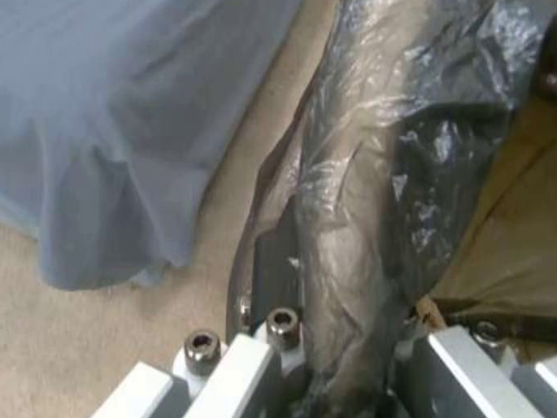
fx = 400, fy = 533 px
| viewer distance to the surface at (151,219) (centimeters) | 40.2 |
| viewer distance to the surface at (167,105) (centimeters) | 41.6 |
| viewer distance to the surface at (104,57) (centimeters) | 36.4 |
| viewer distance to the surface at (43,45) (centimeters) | 36.9 |
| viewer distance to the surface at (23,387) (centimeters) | 51.1 |
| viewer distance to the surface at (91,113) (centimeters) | 34.6 |
